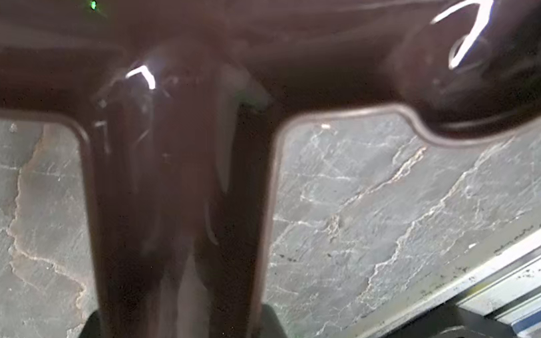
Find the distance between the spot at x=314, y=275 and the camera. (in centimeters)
22.0
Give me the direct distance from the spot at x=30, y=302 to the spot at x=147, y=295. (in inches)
6.2
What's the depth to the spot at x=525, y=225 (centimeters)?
21.4
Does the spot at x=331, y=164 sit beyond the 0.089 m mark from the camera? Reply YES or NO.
YES
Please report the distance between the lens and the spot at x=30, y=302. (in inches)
8.0
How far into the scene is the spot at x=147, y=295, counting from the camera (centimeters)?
7.9
